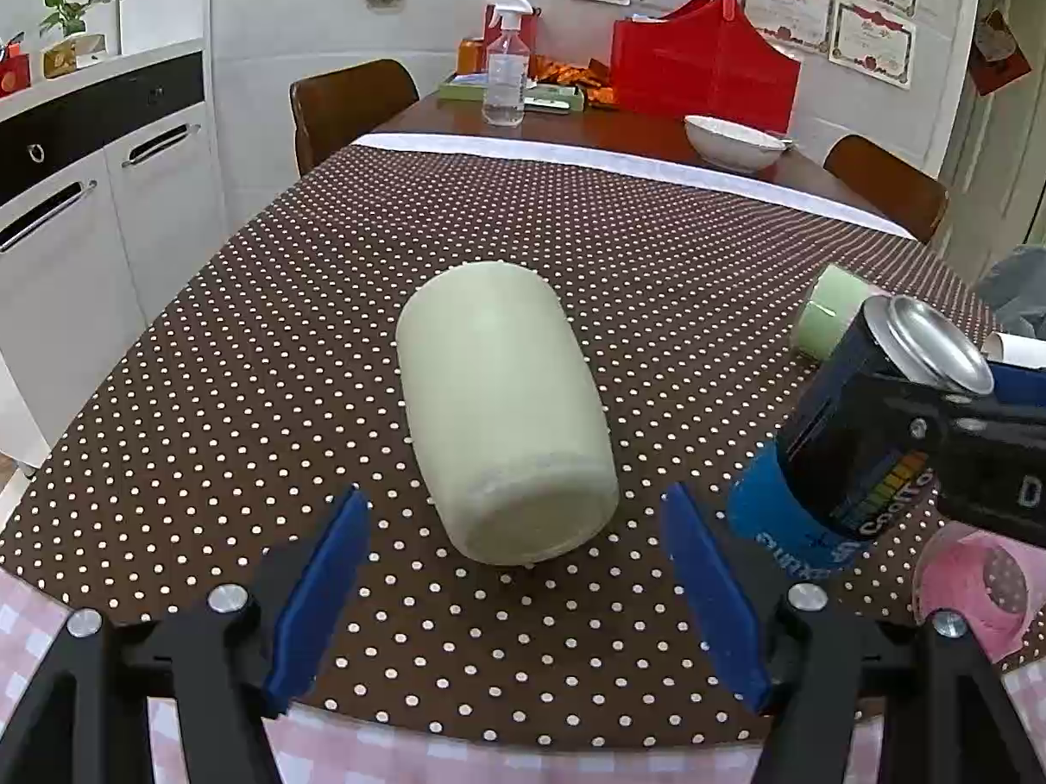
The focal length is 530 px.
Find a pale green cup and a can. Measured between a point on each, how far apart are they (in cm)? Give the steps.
Pale green cup: at (500, 417), depth ≈ 17.3 cm
Can: at (848, 438), depth ≈ 14.9 cm
Difference across the image ≈ 11.5 cm
Depth difference = 17.3 − 14.9 = 2.4 cm
Total distance = √(difference across the image² + depth difference²) = √(11.5² + 2.4²) = 11.7 cm
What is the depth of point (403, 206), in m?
0.48
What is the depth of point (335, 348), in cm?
30.1
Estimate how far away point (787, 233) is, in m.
0.53
